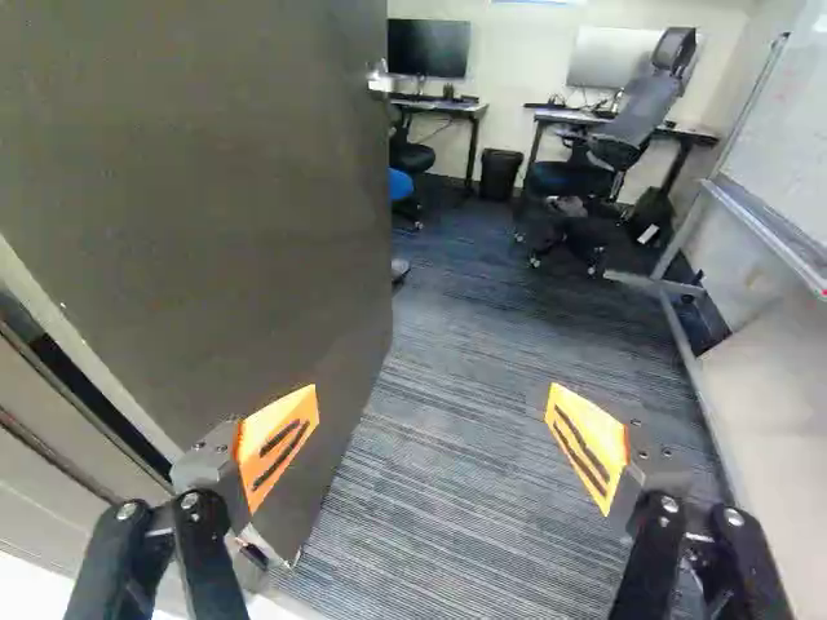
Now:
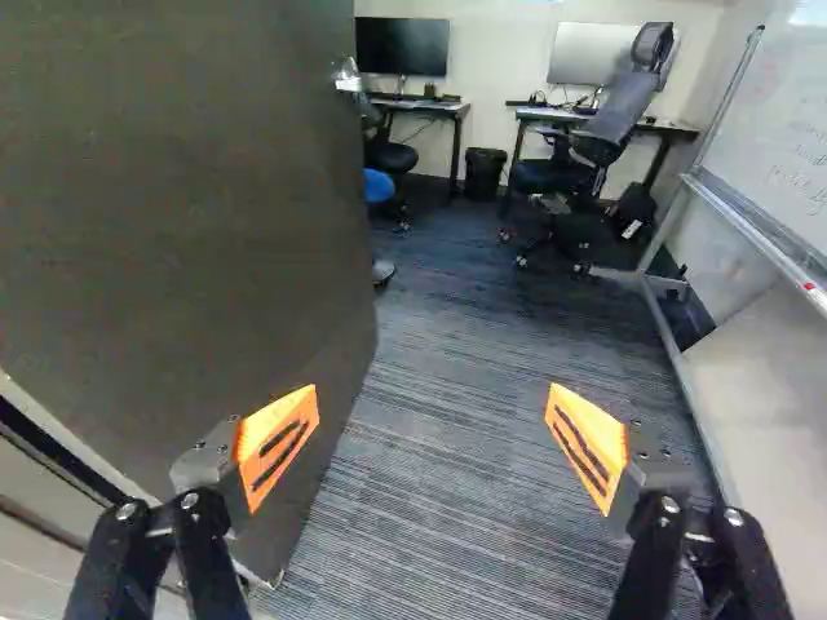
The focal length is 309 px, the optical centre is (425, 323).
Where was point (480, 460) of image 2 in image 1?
[491, 455]
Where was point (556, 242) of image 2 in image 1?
[570, 245]
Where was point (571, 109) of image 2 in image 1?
[590, 112]
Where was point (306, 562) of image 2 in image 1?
[323, 545]
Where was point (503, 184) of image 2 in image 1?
[518, 185]
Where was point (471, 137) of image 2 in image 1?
[488, 138]
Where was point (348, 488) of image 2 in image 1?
[363, 477]
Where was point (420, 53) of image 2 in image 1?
[440, 54]
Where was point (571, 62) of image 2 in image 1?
[591, 65]
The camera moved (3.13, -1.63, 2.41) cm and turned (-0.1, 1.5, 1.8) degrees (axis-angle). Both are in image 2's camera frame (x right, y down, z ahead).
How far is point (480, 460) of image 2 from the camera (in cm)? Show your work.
In image 1: (491, 455)
Lens distortion: small
Corrected for the turn = (491, 455) rotated by (0.1, -1.5, -1.8) degrees = (487, 452)
Shift in y = 452 − 460 = -8 px, too small to triangulate
Depth ≈ 104.8 cm
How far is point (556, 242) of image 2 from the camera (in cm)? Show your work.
In image 1: (570, 245)
Lens distortion: small
Corrected for the turn = (570, 245) rotated by (0.1, -1.5, -1.8) degrees = (558, 241)
Shift in x = 558 − 556 = 2 px, too small to triangulate
Depth ≈ 214.3 cm
